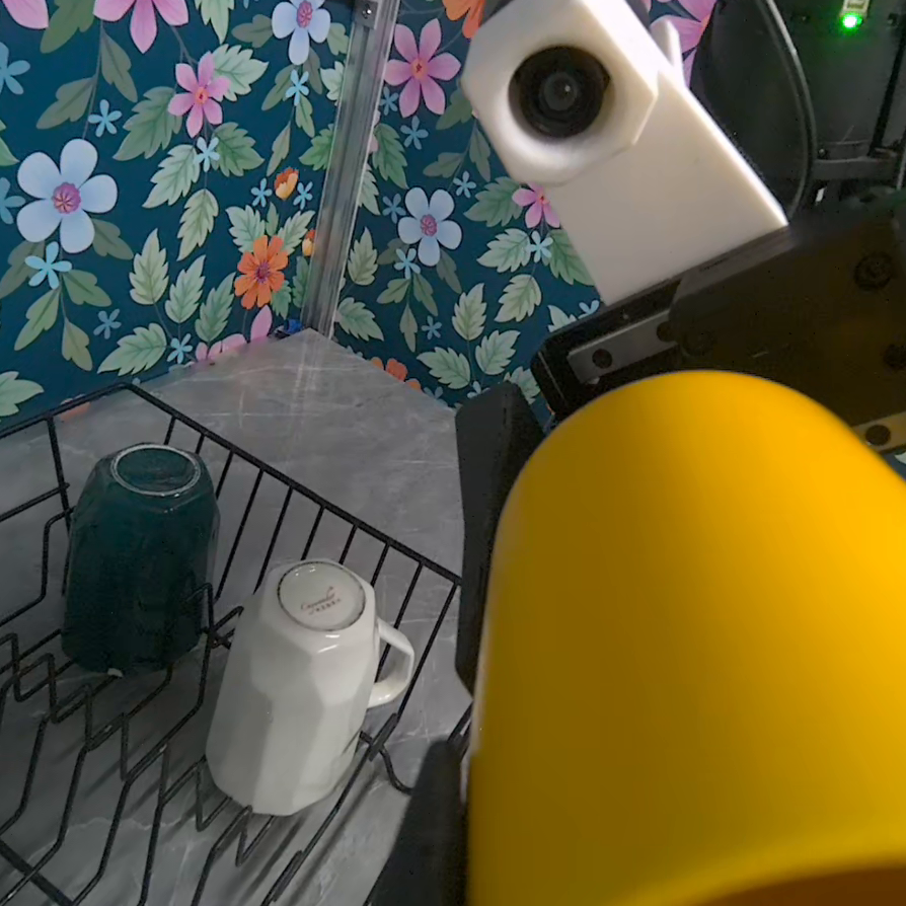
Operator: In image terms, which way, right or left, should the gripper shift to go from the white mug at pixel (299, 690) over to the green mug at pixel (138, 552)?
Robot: left
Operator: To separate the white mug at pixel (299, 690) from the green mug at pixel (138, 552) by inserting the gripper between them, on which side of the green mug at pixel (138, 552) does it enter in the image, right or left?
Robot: right
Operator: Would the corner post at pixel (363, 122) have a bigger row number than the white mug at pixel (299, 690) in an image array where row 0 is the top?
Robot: no
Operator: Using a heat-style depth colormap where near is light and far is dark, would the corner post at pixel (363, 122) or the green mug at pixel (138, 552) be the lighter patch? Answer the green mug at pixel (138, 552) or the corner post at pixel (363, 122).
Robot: the green mug
